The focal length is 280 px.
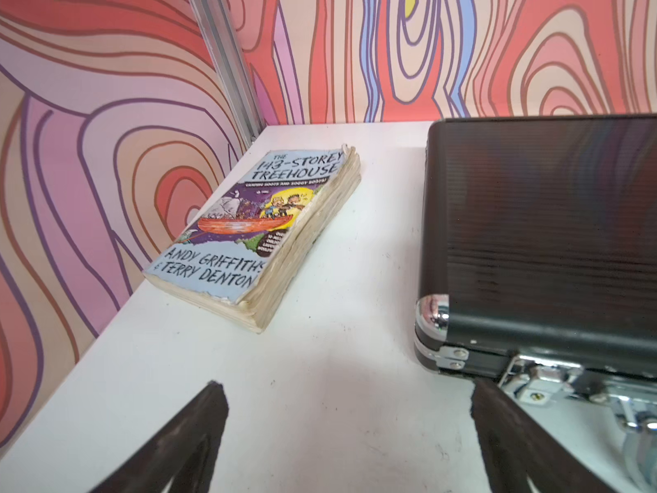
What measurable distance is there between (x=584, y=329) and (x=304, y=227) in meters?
0.19

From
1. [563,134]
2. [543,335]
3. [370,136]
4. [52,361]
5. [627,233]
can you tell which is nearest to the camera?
[543,335]

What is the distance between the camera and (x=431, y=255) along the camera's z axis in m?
0.16

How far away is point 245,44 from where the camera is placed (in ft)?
1.41

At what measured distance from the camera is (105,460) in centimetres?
18.1

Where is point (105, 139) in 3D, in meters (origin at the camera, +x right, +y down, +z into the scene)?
(-0.226, -0.102, 0.293)

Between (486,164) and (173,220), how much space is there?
37.2 centimetres

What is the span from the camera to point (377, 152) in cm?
35.8

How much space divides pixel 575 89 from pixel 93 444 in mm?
601

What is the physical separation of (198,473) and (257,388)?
107 mm

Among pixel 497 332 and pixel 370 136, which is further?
pixel 370 136

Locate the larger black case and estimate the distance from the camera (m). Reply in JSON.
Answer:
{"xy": [580, 238], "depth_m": 0.144}

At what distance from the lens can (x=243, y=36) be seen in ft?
1.38

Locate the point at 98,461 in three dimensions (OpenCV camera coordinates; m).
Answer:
(-0.142, 0.125, 0.182)

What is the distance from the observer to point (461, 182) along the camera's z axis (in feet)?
0.64

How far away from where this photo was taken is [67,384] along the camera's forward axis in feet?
0.73

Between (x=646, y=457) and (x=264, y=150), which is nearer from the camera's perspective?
(x=646, y=457)

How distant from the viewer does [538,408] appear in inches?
5.90
